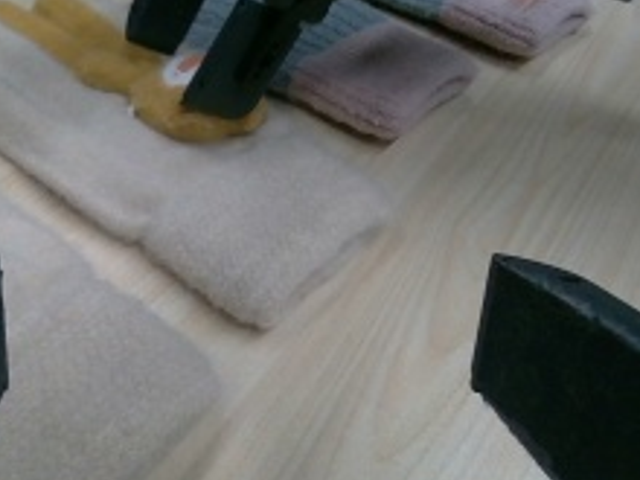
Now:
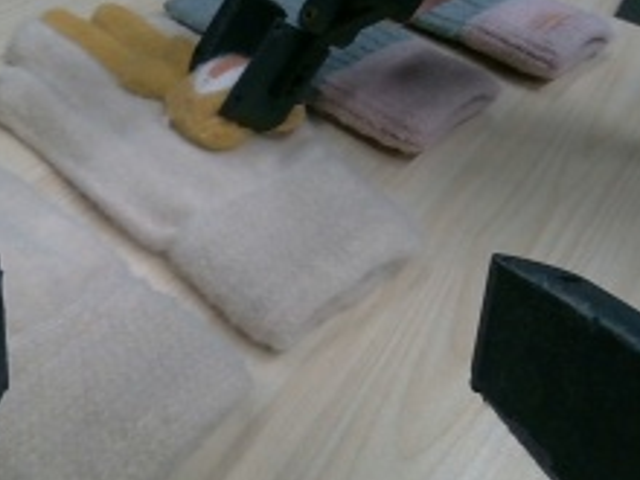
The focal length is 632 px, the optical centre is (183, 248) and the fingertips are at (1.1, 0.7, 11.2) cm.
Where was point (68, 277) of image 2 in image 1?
[28, 282]
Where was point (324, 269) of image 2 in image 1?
[302, 242]
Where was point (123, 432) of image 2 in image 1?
[82, 445]
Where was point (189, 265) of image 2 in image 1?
[166, 251]
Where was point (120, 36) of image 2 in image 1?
[69, 26]
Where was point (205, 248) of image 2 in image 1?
[180, 233]
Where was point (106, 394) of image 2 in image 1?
[64, 405]
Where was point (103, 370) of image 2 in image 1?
[63, 380]
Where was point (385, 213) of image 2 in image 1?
[358, 182]
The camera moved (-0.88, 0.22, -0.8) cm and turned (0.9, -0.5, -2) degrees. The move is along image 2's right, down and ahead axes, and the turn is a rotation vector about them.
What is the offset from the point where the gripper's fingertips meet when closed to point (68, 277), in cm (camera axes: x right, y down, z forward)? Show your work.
Same point in image 1: (28, 282)
Lens distortion: small
Without the rotation = (28, 282) rotated by (-0.9, 0.5, 2) degrees = (32, 287)
Disparity in x = 32 - 68 = -36 px
Pixels from centre = 32 - 183 = -151 px
Depth = (focal length · move right - pixels from centre · move ahead) / disparity = (632 · (-0.88) - (-151) · (-0.8)) / (-36) = (-556.16 - 120.8) / (-36) = -676.96 / (-36) = 18.8 cm
Right of the camera = (x - centre x) · depth / focal length = (68 - 183) · 18.8 / 632 = -3.4 cm
Down from the camera = (y - centre y) · depth / focal length = (277 - 248) · 18.8 / 632 = 0.9 cm
From the fingertips = (right, down, depth) - fingertips = (-3.4, 0.9, 18.8) - (1.1, 0.7, 11.2) = (-4.5, 0.2, 7.6) cm
Is that point where the fingertips would close? no
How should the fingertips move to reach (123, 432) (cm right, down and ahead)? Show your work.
Same point in image 1: (82, 445)
Lens distortion: small
Without the rotation = (82, 445) rotated by (-0.9, 0.5, 2) degrees = (80, 452)
Disparity in x = 80 - 123 = -43 px
Pixels from centre = 80 - 183 = -103 px
Depth = (focal length · move right - pixels from centre · move ahead) / disparity = (632 · (-0.88) - (-103) · (-0.8)) / (-43) = (-556.16 - 82.4) / (-43) = -638.56 / (-43) = 14.9 cm
Right of the camera = (x - centre x) · depth / focal length = (123 - 183) · 14.9 / 632 = -1.4 cm
Down from the camera = (y - centre y) · depth / focal length = (432 - 248) · 14.9 / 632 = 4.3 cm
From the fingertips = (right, down, depth) - fingertips = (-1.4, 4.3, 14.9) - (1.1, 0.7, 11.2) = (-2.5, 3.6, 3.7) cm
Is that point where the fingertips would close? no
